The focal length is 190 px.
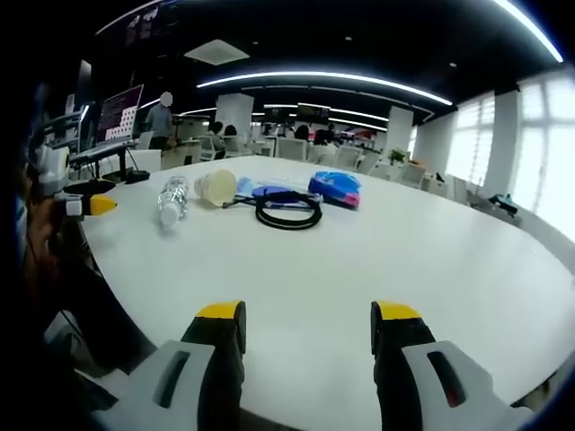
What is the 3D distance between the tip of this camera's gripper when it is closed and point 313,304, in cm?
5.8

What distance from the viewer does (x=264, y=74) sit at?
140.87 inches

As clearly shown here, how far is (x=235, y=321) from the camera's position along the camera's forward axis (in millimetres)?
84

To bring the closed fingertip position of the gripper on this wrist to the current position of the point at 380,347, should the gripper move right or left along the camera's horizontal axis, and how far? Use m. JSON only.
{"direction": "right", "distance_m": 0.027}

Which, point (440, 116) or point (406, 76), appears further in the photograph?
point (440, 116)

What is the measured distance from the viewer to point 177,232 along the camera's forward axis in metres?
0.25

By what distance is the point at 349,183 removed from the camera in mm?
466

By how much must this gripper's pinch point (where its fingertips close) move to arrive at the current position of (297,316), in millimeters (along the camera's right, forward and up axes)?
(-15, 33, -35)

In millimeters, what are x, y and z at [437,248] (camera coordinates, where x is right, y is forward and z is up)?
(289, 327, -60)

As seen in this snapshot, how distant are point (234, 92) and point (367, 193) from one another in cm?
593.7

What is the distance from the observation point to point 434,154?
13.295 feet

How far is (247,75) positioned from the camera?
3.62 meters

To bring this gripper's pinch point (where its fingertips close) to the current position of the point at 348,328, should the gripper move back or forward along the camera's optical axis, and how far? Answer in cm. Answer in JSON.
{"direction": "forward", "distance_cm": 2.6}

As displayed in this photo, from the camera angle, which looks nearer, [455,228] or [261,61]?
[455,228]

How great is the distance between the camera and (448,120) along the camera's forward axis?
3.37 meters

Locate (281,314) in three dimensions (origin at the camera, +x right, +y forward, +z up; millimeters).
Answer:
(-19, 161, -88)

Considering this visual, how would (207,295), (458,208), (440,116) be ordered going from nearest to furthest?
(207,295) → (458,208) → (440,116)

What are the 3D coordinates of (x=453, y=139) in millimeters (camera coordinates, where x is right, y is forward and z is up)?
(3603, 3153, 1924)

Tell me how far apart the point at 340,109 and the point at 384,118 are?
140.6 cm

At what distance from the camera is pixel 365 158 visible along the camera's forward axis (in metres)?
2.66

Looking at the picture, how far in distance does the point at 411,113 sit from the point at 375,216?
20.411 feet

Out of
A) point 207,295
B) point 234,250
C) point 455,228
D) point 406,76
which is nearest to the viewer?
point 207,295

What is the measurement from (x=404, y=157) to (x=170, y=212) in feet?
13.06

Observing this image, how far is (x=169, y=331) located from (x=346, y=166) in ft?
9.39

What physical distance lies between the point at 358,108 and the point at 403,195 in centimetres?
535.1

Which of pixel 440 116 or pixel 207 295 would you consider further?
pixel 440 116

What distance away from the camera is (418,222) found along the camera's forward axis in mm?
461
